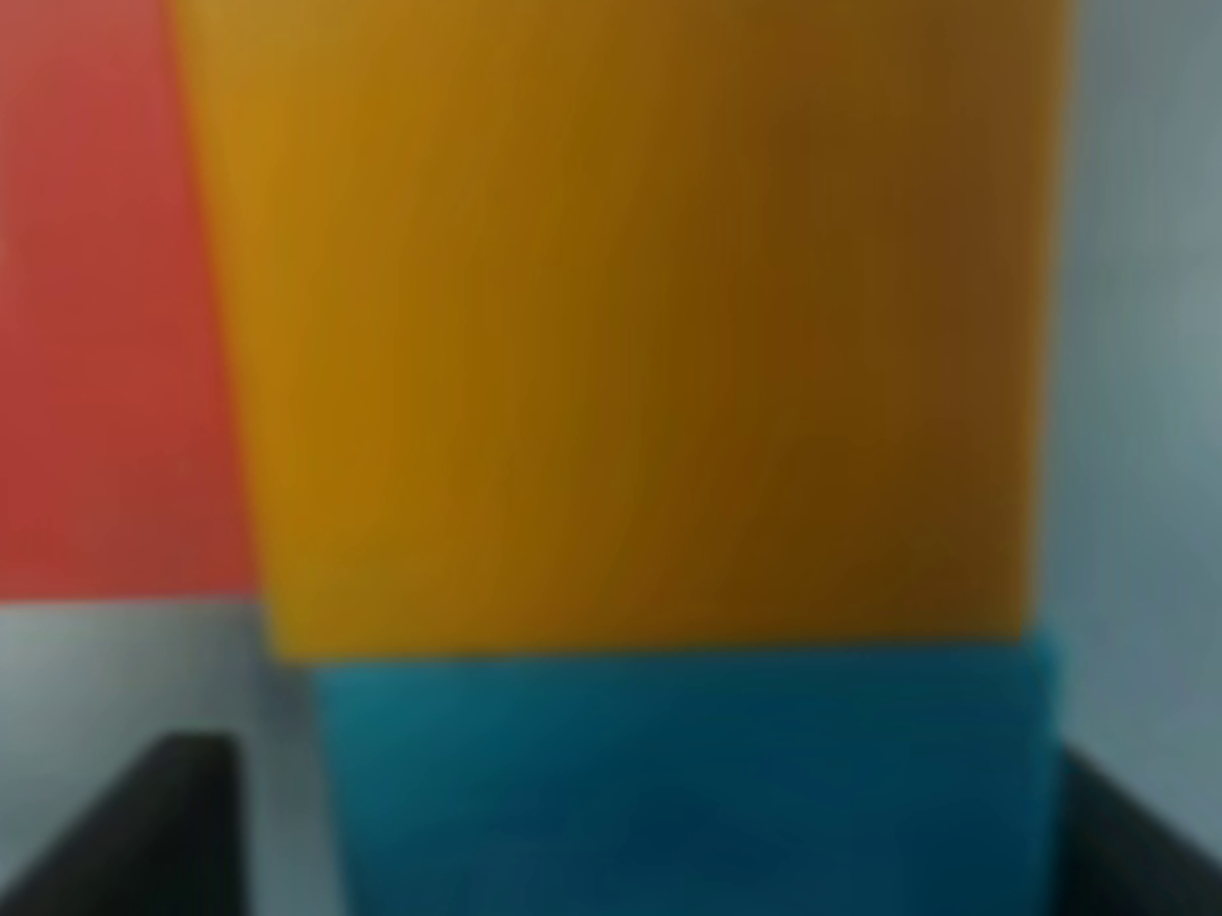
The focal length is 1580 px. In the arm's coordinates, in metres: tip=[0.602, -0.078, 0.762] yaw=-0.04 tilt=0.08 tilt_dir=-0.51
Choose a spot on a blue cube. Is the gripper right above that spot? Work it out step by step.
Blue cube: at (687, 827)
Spot straight below the gripper: (570, 811)
Error right in the picture ≈ 0.004 m
Error up in the picture ≈ 0.013 m
Picture right, in the arm's axes = (cos(yaw), sin(yaw)) = (cos(-0.04), sin(-0.04)) = (0.999, -0.040)
Picture up, in the arm's axes = (-sin(yaw), cos(yaw)) = (0.040, 0.999)
Move = error right * picture right + error up * picture up = 0.004 * (0.999, -0.040) + 0.013 * (0.040, 0.999) = (0.005, 0.013) m
Target = tip + move = (0.602, -0.078) + (0.005, 0.013) = (0.607, -0.065) m
Distance to move = sqrt(0.005^2 + 0.013^2) = 0.014 m
Lined up (within 0.02 m)? 0.014 < 0.02, so yes
